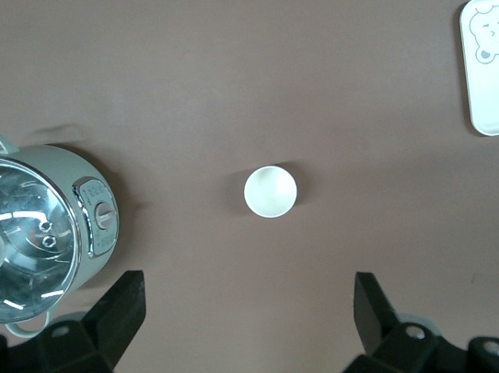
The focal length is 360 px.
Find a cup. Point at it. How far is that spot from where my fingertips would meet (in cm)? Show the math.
Where the fingertips would meet: pixel (249, 291), depth ~ 16.4 cm
Cup: pixel (270, 188), depth ~ 56.8 cm
Ahead = object depth - fingertip depth = 56.8 - 16.4 = 40.4 cm
Right of the fingertips ~ 0.8 cm
Down from the fingertips ~ -1.1 cm
Straight-line distance = sqrt(ahead**2 + right**2 + down**2) = sqrt(40.4**2 + 0.8**2 + (-1.1)**2) = 40.4 cm
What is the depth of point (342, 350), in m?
0.638
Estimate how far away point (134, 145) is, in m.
0.608
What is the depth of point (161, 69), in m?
0.592
